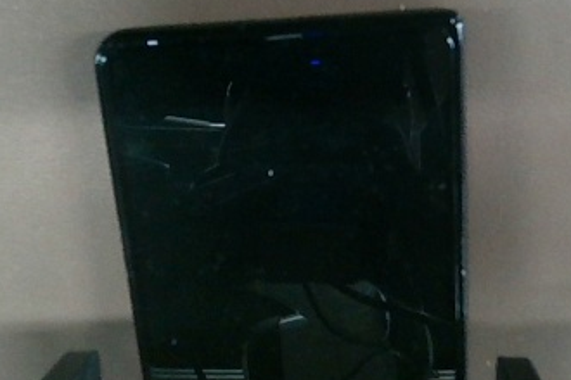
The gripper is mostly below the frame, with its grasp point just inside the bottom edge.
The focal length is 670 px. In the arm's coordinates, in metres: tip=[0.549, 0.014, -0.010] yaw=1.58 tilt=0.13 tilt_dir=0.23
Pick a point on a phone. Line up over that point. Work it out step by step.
Phone: at (284, 213)
Spot straight below the gripper: (304, 372)
Offset right in the image ≈ -0.003 m
Offset up in the image ≈ 0.050 m
Image right, in the arm's axes = (cos(yaw), sin(yaw)) = (cos(1.58), sin(1.58)) = (-0.009, 1.000)
Image up, in the arm's axes = (-sin(yaw), cos(yaw)) = (-1.000, -0.009)
Move = offset right × image right + offset up × image up = -0.003 × (-0.009, 1.000) + 0.050 × (-1.000, -0.009) = (-0.050, -0.003) m
Target = tip + move = (0.549, 0.014) + (-0.050, -0.003) = (0.499, 0.011) m
Distance to move = √((-0.050)² + (-0.003)²) = 0.050 m
Lined up before moving (within 0.02 m)? 0.050 ≥ 0.02, so no
